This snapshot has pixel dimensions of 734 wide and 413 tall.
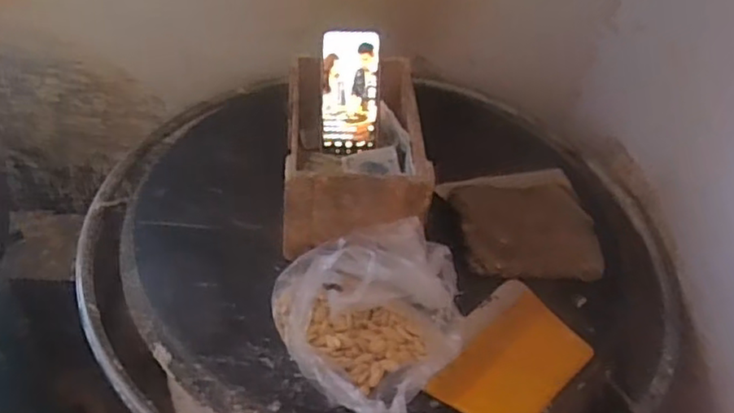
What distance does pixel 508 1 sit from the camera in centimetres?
118.7

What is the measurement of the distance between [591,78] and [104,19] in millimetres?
892

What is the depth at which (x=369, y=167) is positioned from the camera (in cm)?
81.2

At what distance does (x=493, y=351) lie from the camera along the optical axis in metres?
0.727

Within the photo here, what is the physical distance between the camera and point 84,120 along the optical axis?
4.115 ft

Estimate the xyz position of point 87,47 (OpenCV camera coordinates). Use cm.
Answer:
(-52.7, -29.9, 117.8)

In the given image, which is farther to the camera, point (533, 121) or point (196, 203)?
point (533, 121)

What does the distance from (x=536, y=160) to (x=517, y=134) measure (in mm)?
52

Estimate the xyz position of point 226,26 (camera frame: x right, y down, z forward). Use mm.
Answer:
(-275, -350, 1243)

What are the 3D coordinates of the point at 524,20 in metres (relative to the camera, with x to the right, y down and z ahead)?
(0.279, -0.331, 1.193)

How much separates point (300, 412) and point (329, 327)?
97 millimetres

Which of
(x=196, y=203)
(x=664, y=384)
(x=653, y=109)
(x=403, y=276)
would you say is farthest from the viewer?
(x=653, y=109)

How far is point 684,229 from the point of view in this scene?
36.23 inches

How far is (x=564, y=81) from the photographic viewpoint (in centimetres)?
120.3

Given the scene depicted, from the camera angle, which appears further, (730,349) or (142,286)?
(730,349)

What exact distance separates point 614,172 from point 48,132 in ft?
3.504

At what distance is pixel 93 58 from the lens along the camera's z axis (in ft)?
3.897

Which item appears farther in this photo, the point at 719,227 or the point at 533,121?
the point at 533,121

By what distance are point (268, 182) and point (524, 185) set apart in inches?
13.88

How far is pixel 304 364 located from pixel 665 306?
52.3 centimetres

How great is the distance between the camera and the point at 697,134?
93.7 cm

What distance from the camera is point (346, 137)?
34.03 inches

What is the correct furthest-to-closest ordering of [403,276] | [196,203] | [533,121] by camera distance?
[533,121] → [196,203] → [403,276]
